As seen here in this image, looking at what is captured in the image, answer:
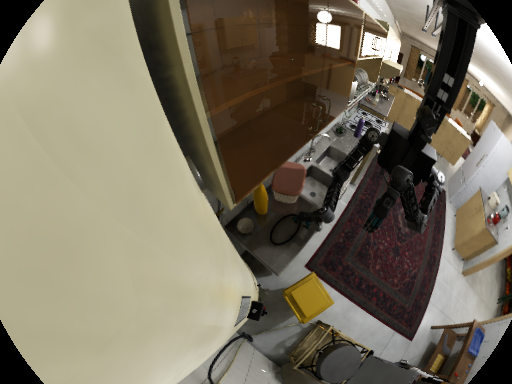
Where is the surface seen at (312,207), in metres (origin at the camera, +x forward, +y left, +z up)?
(1.199, -0.409, -0.112)

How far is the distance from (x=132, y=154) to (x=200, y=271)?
0.120 metres

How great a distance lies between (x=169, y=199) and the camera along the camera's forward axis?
110mm

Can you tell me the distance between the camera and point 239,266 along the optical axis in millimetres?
409

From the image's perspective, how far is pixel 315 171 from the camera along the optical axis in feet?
4.912

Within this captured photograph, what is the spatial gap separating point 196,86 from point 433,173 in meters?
1.139

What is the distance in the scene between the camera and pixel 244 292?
0.416m

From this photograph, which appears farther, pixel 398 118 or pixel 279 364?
pixel 398 118

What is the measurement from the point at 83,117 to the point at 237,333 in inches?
77.16

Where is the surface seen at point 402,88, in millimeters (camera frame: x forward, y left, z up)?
(2581, -3599, 2543)

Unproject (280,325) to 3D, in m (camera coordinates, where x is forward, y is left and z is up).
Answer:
(1.367, -0.248, -1.351)

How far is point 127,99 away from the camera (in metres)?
0.064

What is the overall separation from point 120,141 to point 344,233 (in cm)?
222.0

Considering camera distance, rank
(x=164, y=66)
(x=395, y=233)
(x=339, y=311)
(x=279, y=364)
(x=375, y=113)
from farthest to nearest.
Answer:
(x=375, y=113) → (x=395, y=233) → (x=339, y=311) → (x=279, y=364) → (x=164, y=66)

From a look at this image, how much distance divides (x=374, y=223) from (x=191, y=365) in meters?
0.682

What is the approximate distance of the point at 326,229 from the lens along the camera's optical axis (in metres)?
1.944

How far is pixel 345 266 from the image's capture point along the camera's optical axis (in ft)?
5.422

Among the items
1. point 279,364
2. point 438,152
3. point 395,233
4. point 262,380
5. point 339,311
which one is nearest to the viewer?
point 262,380

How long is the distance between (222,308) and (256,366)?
4.430 feet

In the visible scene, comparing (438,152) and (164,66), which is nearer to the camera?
(164,66)

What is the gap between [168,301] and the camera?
8.6 centimetres

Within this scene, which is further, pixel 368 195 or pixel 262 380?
pixel 368 195

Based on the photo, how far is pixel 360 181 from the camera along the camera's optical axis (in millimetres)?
2311
